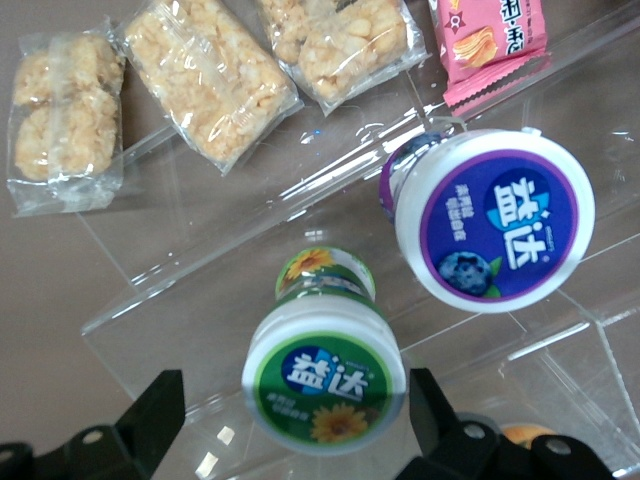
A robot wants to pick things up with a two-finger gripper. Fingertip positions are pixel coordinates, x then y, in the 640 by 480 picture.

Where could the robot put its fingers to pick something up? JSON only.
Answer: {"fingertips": [[407, 294], [531, 106]]}

